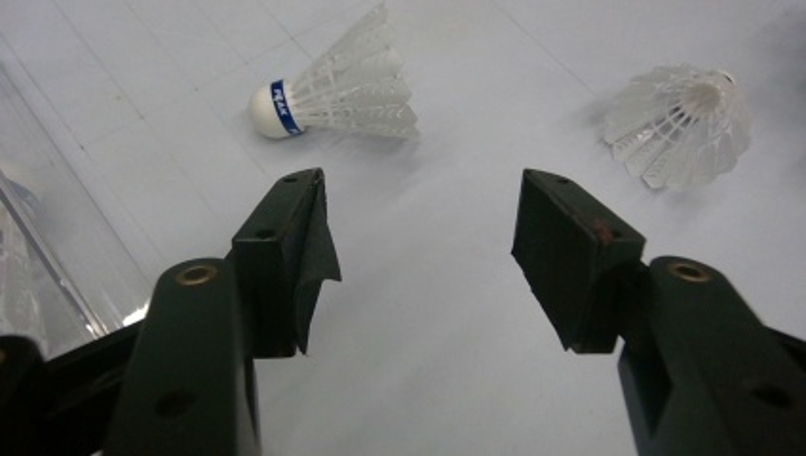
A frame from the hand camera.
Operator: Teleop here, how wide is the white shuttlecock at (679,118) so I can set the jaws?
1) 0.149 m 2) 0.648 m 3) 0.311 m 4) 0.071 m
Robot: 4)
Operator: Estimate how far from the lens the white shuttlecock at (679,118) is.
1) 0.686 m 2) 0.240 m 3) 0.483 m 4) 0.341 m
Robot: 2)
